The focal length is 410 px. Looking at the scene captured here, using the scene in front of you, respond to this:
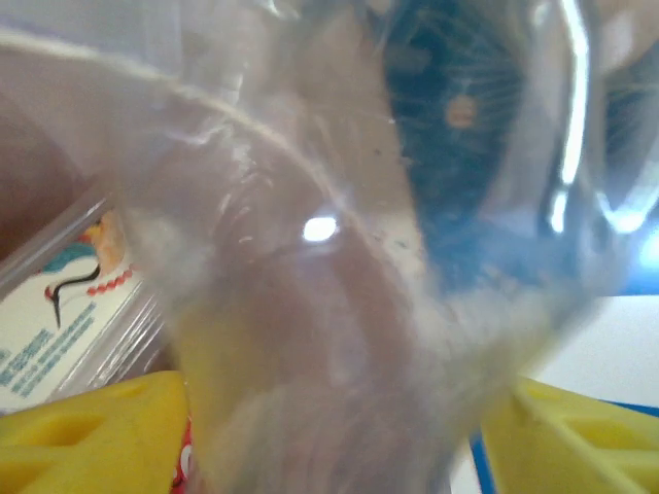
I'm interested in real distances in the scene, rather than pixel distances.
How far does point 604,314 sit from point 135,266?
18.24 inches

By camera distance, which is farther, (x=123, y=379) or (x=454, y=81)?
(x=454, y=81)

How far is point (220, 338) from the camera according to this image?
118 millimetres

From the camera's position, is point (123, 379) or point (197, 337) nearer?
point (197, 337)

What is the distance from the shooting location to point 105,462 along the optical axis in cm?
6.2

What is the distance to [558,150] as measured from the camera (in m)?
0.414

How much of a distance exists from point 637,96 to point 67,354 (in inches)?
18.24

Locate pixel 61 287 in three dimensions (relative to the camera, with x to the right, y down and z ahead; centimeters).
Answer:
(-8.9, 1.4, 13.4)

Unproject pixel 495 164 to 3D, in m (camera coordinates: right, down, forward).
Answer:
(0.190, -0.094, 0.455)

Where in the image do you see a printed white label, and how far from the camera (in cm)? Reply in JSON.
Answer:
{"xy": [51, 323], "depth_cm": 12.8}

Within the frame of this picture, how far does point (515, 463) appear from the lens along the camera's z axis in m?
0.076

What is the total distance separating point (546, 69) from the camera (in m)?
0.400

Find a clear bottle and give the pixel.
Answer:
(341, 257)

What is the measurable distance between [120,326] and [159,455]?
0.240 ft

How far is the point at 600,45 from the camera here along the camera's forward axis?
1.206ft

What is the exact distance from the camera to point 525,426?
0.072 m

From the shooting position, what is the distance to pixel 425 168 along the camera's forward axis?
0.511 metres

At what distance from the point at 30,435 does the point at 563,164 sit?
470 mm

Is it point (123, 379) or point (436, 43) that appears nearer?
point (123, 379)
